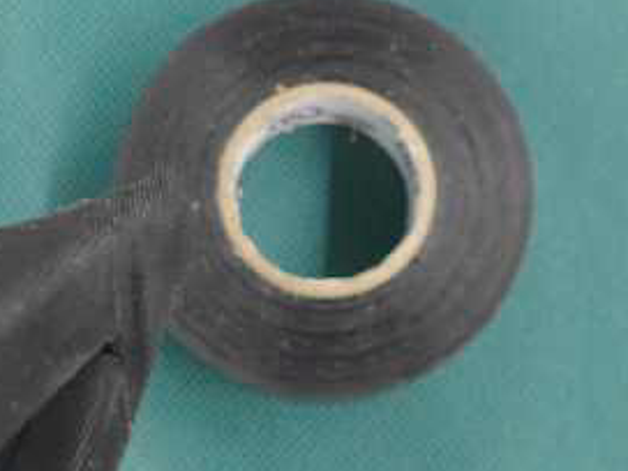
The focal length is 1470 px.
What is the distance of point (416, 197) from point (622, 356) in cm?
4.8

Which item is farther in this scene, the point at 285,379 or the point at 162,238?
the point at 285,379

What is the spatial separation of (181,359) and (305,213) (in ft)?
0.109

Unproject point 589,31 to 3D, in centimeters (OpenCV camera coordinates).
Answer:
(5.1, -3.8, 26.8)

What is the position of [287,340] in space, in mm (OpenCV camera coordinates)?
(-4, 17, 239)

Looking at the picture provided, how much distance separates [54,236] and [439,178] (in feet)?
0.368

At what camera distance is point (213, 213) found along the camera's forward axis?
0.795ft

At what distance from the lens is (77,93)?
0.855ft

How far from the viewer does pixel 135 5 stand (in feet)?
0.866

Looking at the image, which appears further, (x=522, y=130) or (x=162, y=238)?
(x=522, y=130)

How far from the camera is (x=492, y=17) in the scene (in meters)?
0.268

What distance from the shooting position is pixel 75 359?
13.5 centimetres

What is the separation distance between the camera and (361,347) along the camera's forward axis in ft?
0.781

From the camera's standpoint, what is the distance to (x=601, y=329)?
0.850 ft

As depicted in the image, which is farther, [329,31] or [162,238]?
[329,31]

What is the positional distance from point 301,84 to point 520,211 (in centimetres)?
4.2

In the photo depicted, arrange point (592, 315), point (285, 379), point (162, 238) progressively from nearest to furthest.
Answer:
1. point (162, 238)
2. point (285, 379)
3. point (592, 315)

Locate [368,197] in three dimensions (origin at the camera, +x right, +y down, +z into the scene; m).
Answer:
(0.010, -0.007, 0.261)

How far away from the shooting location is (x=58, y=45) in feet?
0.859

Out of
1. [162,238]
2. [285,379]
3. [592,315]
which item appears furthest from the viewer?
[592,315]

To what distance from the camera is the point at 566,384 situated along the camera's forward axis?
0.844 ft

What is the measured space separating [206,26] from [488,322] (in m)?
0.068

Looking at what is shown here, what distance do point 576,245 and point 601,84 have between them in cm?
3.1
